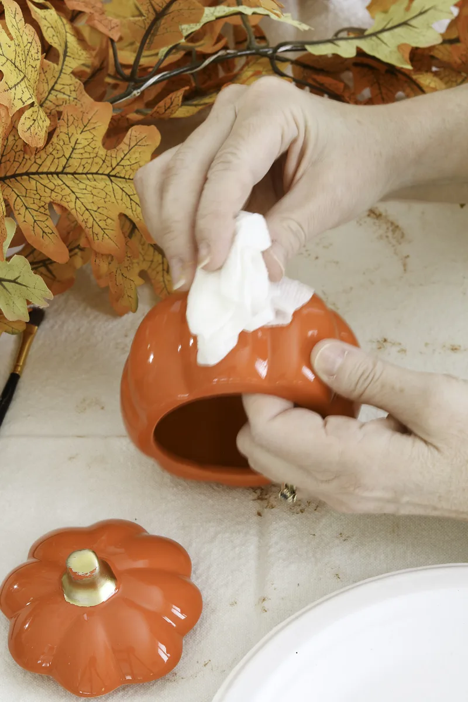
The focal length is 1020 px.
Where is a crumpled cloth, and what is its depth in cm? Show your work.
Position in the image: (240, 295)
Endpoints: (199, 364), (271, 240)
Span in the image = √((271 − 199)² + (364 − 240)²) = 143 px
Actual span ≈ 6.8 cm
Distance from the camera = focal length × actual span / span in the image = 1020 × 6.8 / 143 = 48.5 cm
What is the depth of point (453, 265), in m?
0.68
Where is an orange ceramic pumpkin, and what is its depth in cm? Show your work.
Position in the image: (211, 394)
Endpoints: (125, 422), (354, 340)
Span in the image = √((354 − 125)² + (422 − 340)²) = 243 px
Actual span ≈ 12.2 cm
Distance from the camera = focal length × actual span / span in the image = 1020 × 12.2 / 243 = 51.2 cm
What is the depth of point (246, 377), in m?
0.49
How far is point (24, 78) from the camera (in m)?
0.52
